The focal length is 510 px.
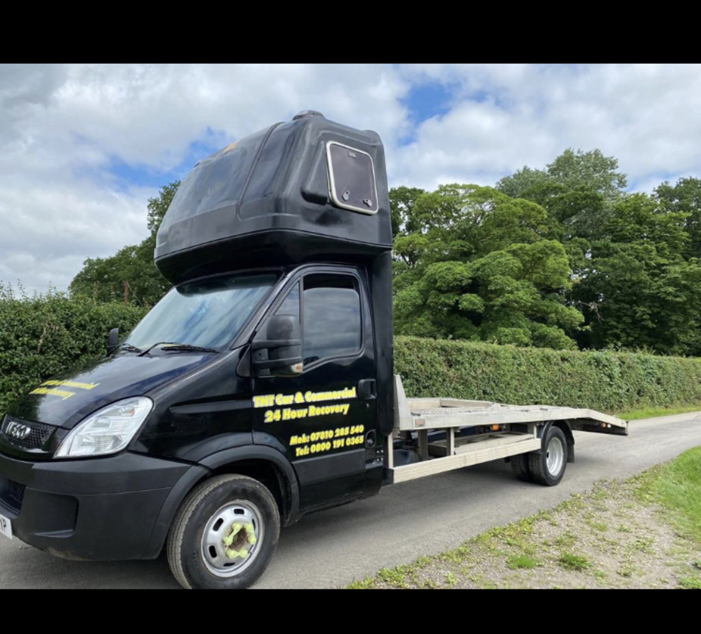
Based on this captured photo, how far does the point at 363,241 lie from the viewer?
4.70 m

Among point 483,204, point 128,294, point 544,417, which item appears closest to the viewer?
point 544,417

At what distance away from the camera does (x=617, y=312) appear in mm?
34125

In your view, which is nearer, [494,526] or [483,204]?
[494,526]

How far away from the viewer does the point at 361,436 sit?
15.1 feet

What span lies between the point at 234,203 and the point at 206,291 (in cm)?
82

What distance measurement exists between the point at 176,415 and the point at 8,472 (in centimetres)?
120

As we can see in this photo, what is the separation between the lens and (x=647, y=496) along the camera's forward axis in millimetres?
6527

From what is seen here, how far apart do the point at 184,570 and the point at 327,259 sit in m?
2.64

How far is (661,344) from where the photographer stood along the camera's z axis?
3344 centimetres

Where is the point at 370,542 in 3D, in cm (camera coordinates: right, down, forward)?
(18, 208, 475)

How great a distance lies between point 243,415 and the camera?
374cm

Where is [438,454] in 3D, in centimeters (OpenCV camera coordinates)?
(98, 153, 574)

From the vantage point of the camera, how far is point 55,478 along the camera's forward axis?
10.3 ft

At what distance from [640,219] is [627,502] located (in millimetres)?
35263

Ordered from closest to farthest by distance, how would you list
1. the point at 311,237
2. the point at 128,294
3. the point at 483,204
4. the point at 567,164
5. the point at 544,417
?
the point at 311,237
the point at 544,417
the point at 128,294
the point at 483,204
the point at 567,164

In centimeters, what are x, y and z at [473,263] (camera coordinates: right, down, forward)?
(540, -233, 2262)

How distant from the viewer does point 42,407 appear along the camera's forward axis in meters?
3.60

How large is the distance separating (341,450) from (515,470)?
3640mm

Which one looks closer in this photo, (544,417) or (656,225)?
(544,417)

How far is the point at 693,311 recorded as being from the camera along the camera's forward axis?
32.7m

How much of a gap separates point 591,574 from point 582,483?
3.22 meters
